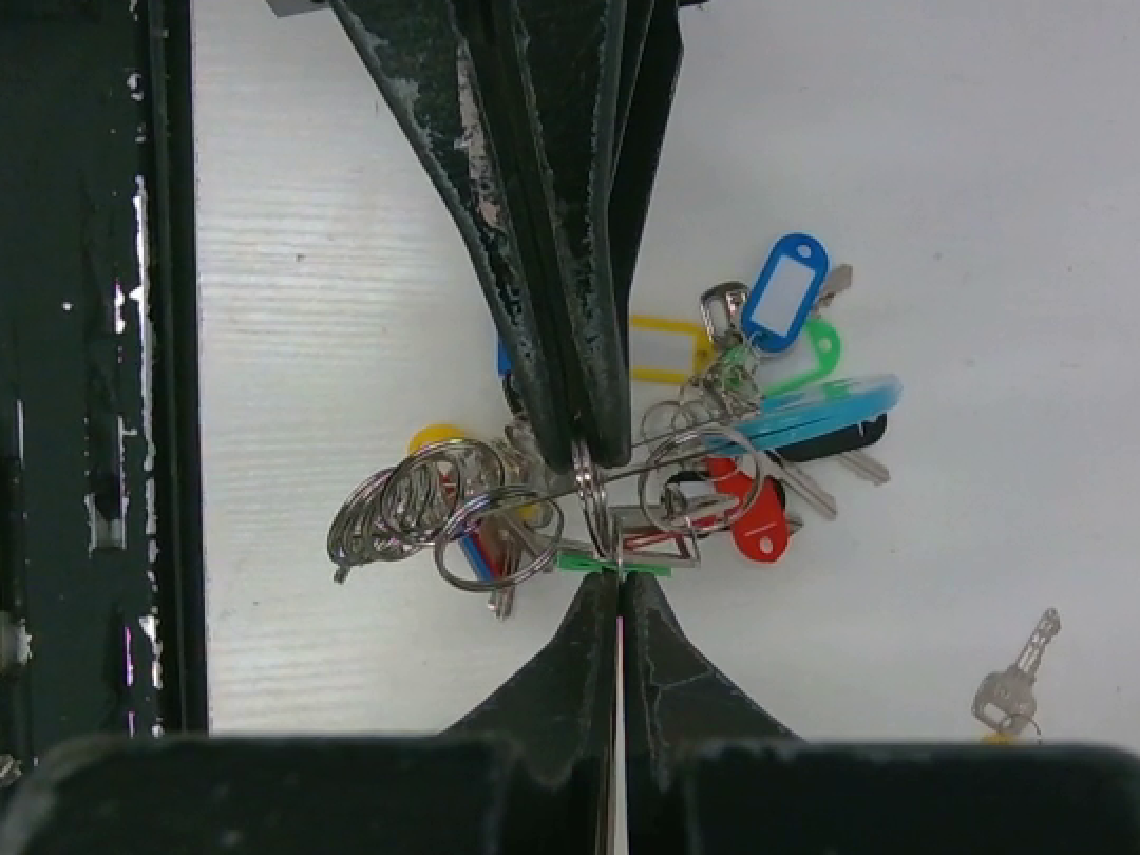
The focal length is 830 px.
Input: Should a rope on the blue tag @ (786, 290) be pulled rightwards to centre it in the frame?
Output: No
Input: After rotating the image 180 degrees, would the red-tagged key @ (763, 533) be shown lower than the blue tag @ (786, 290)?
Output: No
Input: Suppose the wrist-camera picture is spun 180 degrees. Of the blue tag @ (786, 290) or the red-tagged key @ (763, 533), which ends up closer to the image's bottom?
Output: The blue tag
